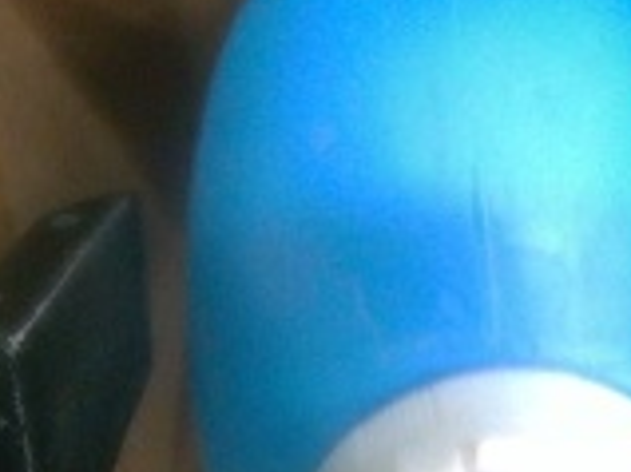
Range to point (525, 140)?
7.1 centimeters
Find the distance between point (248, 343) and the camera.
7.3 centimeters
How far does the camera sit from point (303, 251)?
7.2 centimeters
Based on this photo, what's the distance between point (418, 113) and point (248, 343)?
2.4 centimeters
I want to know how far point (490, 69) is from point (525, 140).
0.7 centimeters
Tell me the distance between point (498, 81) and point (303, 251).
2.2 centimeters
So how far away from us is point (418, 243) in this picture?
6.9 centimeters
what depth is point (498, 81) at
7.3 centimeters
